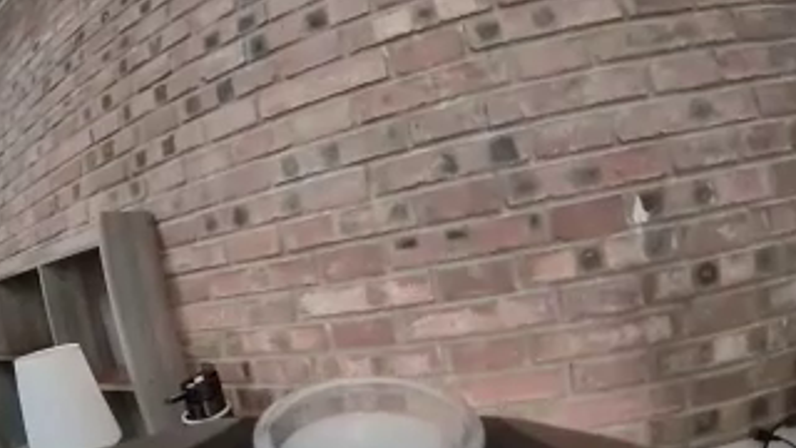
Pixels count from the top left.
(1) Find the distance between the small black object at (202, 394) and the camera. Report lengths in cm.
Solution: The camera is 58.9 centimetres from the small black object at (202, 394).
